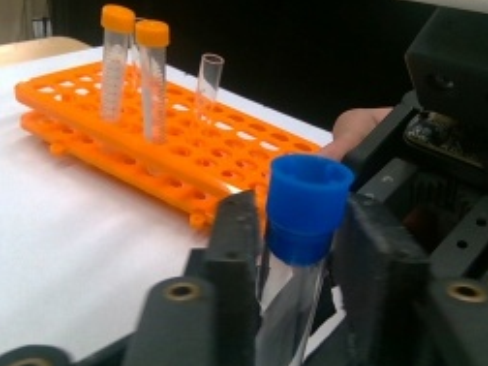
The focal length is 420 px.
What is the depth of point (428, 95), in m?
0.143
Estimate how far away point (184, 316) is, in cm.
6.5
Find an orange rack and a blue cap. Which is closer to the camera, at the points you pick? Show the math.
Orange rack: pixel (210, 163), depth ≈ 31.4 cm
Blue cap: pixel (295, 235), depth ≈ 8.4 cm
Depths: 8.4 < 31.4
Closer to the camera: blue cap
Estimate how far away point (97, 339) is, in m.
0.230
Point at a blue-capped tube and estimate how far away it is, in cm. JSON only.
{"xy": [295, 277], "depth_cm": 8.9}
